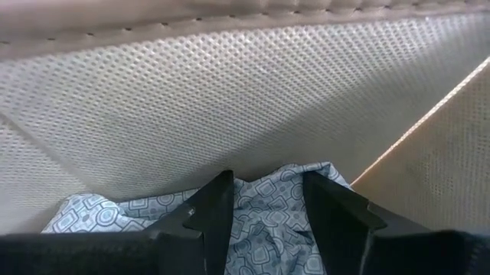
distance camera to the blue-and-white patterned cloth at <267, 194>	11.3 centimetres.
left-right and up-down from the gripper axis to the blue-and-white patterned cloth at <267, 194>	0.1 centimetres to the left and 0.8 centimetres down.
